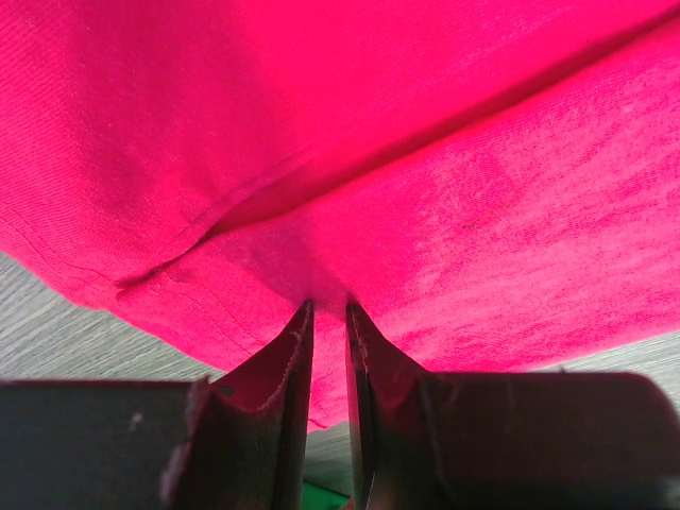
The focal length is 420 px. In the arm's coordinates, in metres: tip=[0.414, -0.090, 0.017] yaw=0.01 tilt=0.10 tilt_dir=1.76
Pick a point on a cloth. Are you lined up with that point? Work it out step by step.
Cloth: at (457, 165)
Going straight down, the gripper lands at: (331, 308)
Error right in the picture ≈ 0.031 m
Error up in the picture ≈ 0.064 m
Picture right, in the arm's axes = (cos(yaw), sin(yaw)) = (cos(0.01), sin(0.01)) = (1.000, 0.010)
Picture up, in the arm's axes = (-sin(yaw), cos(yaw)) = (-0.010, 1.000)
Move = error right × picture right + error up × picture up = 0.031 × (1.000, 0.010) + 0.064 × (-0.010, 1.000) = (0.030, 0.064) m
Goal = tip + move = (0.414, -0.090) + (0.030, 0.064) = (0.444, -0.026) m
Distance to move = √(0.030² + 0.064²) = 0.071 m
Lined up (within 0.02 m)? 0.071 ≥ 0.02, so no
